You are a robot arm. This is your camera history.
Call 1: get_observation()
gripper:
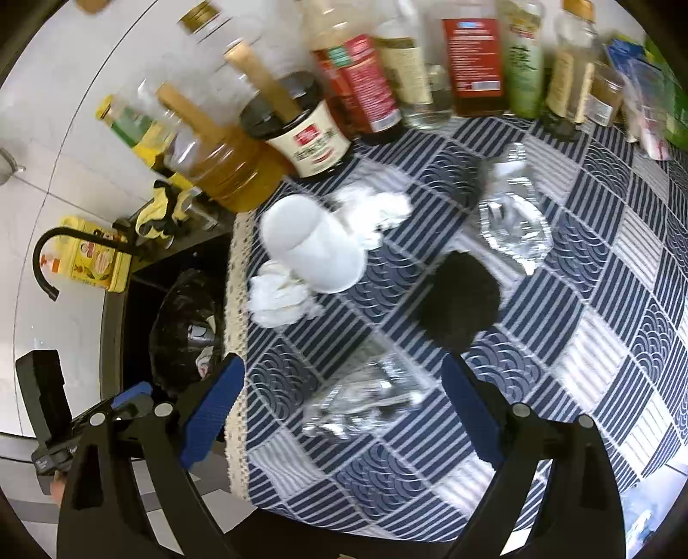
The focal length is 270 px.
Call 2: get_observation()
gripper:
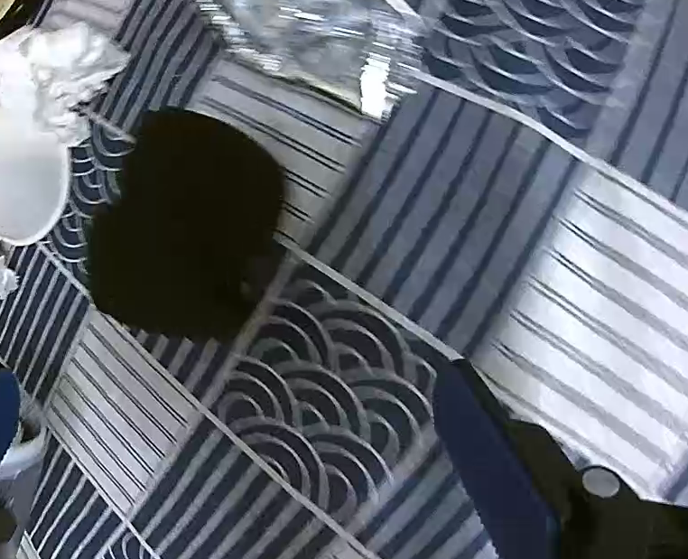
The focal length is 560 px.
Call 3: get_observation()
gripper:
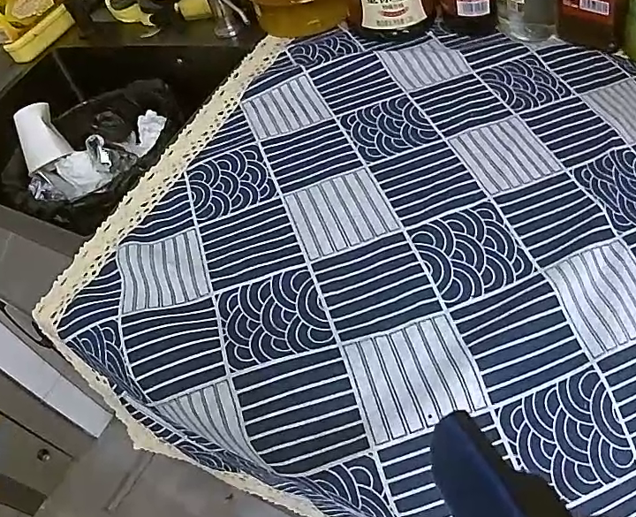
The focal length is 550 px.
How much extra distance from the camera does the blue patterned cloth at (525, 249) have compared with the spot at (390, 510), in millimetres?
84 millimeters
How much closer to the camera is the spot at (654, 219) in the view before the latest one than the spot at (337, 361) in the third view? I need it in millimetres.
189 millimeters
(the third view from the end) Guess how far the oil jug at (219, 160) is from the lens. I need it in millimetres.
257 millimeters
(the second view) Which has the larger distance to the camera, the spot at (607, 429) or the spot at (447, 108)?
the spot at (447, 108)
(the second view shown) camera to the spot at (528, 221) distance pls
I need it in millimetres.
166 millimeters
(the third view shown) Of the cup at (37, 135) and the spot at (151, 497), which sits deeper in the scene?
the spot at (151, 497)
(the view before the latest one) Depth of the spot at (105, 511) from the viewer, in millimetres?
228 millimeters
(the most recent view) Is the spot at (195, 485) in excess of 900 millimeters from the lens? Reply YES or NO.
YES
